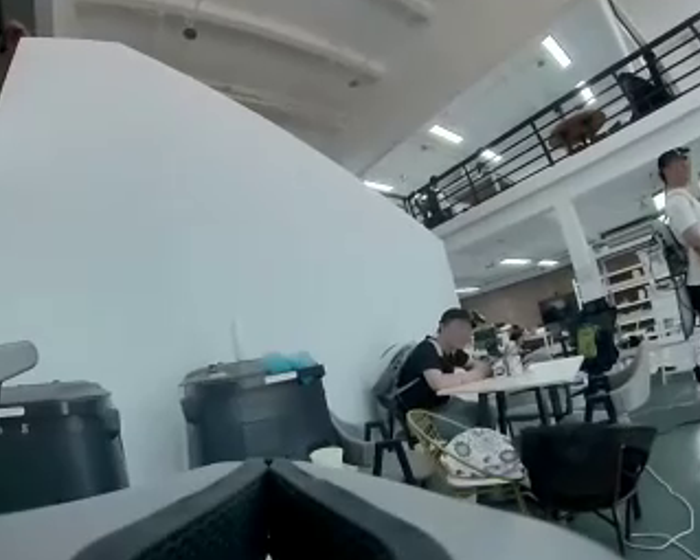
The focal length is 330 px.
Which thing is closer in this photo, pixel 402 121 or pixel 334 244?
pixel 334 244

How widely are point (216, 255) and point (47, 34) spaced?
3.59 m

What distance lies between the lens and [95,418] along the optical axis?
0.77 m

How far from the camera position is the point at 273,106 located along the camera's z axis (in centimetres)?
575.7

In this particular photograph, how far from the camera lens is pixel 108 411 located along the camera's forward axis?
0.85 m

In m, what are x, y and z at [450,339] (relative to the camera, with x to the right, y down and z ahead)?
(0.644, 0.368, 2.116)

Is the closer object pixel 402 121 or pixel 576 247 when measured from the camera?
pixel 576 247

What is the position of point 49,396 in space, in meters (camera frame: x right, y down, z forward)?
(-0.861, 0.346, 0.684)

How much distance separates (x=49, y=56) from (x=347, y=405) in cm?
334.2

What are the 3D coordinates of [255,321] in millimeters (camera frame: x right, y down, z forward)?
(-560, 252, 1925)

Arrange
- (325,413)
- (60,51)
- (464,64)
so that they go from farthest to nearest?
(464,64) > (60,51) > (325,413)

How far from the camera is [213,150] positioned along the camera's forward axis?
2.15 meters

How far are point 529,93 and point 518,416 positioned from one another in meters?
5.96

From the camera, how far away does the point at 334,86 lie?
5902 mm

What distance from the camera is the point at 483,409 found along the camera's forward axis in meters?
1.80

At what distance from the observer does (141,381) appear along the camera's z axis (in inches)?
55.24

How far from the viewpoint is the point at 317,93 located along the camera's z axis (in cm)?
594.8

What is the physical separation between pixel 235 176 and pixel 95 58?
1.49 meters

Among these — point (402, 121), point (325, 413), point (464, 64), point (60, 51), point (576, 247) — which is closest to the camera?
point (325, 413)

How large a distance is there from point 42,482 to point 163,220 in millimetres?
1518

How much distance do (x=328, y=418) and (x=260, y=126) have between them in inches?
90.30

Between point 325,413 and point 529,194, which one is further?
point 529,194

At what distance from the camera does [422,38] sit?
525.8 cm
